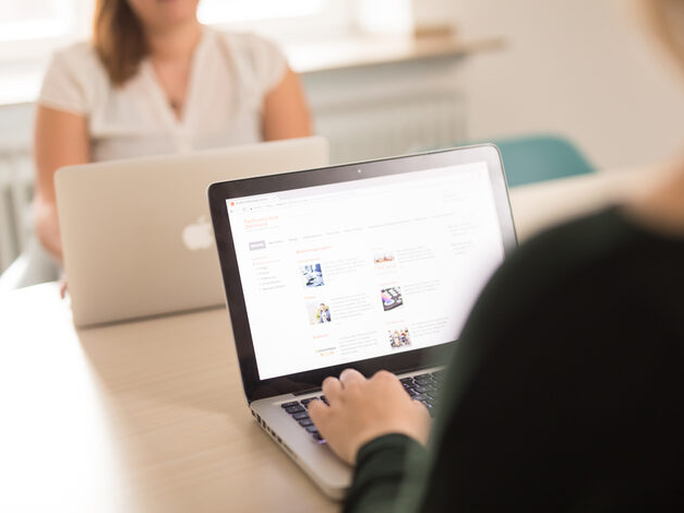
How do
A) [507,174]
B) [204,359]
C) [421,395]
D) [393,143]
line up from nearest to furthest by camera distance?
[421,395] → [204,359] → [507,174] → [393,143]

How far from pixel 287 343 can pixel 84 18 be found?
216 cm

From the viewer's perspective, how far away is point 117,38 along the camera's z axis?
2.03 m

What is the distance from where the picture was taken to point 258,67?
210 centimetres

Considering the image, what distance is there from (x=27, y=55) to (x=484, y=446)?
2664 mm

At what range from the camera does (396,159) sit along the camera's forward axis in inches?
41.2

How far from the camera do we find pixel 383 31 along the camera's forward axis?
3.13m

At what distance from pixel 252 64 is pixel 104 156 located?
0.40 metres

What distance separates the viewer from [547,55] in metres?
3.20

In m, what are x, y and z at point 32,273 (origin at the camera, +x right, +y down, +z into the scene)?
(-0.66, 0.04, 1.93)

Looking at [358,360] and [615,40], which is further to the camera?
[615,40]

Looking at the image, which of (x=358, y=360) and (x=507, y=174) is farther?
(x=507, y=174)

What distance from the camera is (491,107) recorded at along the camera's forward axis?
3188 mm

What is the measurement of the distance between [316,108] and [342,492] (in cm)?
229

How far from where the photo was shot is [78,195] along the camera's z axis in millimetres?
1227

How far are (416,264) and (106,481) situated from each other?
1.35 ft

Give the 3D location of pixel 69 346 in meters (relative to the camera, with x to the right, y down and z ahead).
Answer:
(-0.37, 0.12, 1.23)

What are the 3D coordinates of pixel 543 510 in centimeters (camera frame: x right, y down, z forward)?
(9, 12, 43)

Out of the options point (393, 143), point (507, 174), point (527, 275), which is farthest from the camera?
point (393, 143)

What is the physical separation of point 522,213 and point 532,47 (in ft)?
6.01

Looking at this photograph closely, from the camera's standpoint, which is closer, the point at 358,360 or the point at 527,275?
the point at 527,275

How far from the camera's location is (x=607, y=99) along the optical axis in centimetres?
328

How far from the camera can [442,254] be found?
104cm
